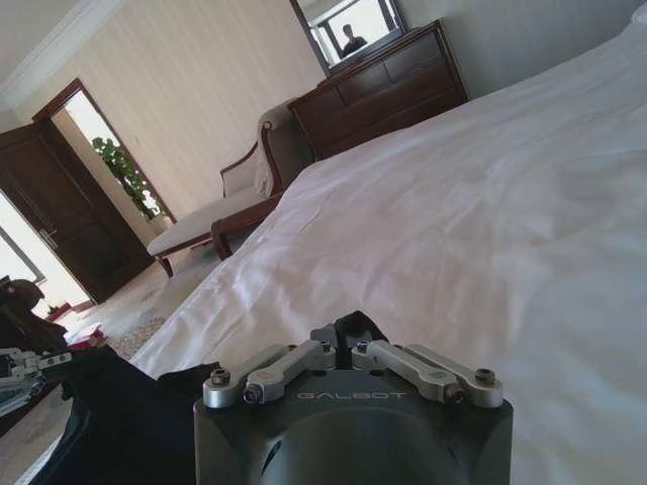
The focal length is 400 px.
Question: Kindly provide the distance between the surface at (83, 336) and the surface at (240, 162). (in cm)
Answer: Close to 204.2 centimetres.

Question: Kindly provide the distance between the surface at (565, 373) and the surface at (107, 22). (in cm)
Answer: Close to 441.7 centimetres.

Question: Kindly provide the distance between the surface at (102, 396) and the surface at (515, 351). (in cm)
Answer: Close to 38.6 centimetres.

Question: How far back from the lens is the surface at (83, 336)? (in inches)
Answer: The surface at (83, 336) sits about 130.0 inches away.

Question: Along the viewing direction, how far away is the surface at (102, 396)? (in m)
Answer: Its depth is about 0.389 metres.

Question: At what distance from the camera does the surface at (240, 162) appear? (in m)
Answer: Maybe 3.762 metres.

